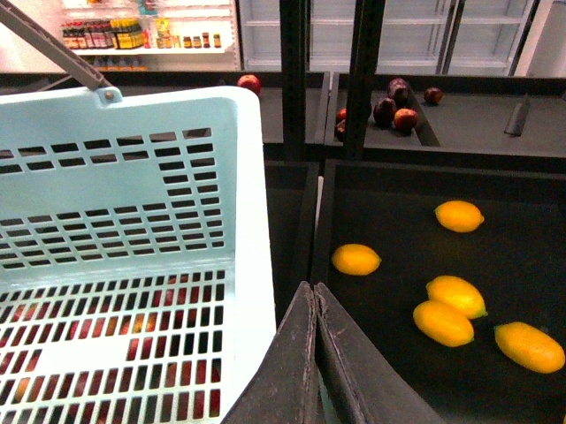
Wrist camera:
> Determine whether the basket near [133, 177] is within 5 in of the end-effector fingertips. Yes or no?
no
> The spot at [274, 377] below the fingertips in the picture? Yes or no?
yes
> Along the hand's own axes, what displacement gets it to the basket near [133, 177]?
left by 5.9 in, then down by 2.5 in, then forward by 9.0 in
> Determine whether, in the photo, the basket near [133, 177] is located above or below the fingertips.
above
